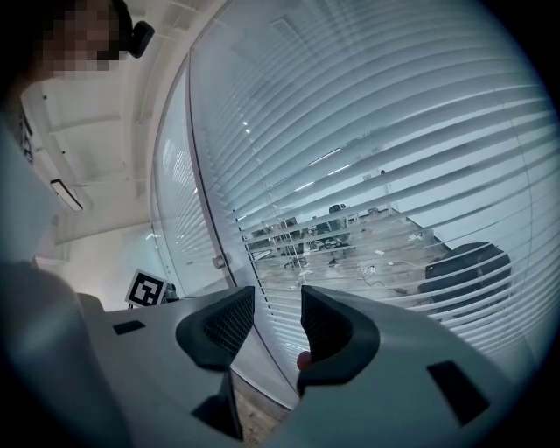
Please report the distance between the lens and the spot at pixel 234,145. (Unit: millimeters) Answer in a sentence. It's 268 millimetres away.
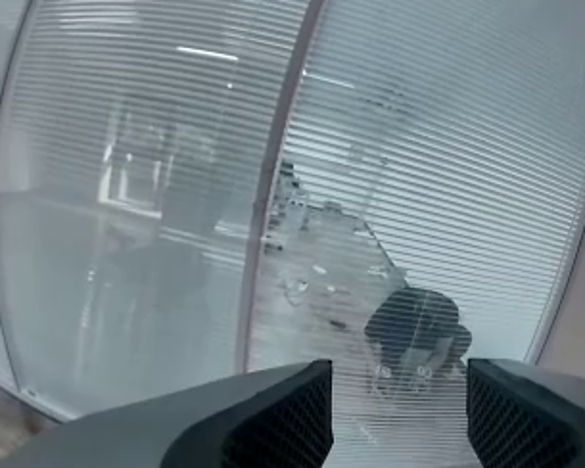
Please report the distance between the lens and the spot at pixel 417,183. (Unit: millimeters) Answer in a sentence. It's 774 millimetres away.
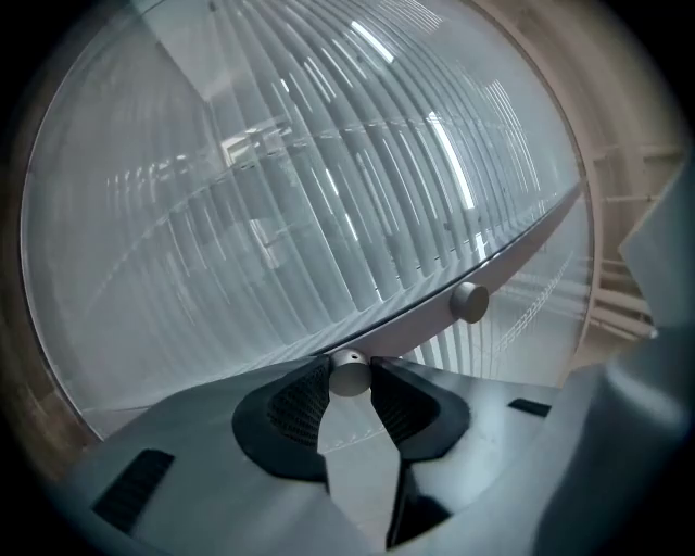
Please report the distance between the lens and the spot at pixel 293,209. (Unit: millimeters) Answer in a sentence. It's 118 millimetres away.
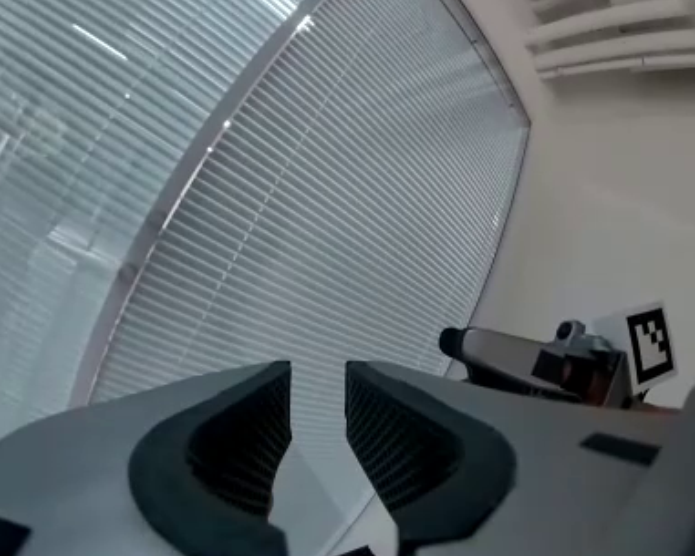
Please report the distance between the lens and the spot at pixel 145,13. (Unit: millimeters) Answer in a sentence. It's 288 millimetres away.
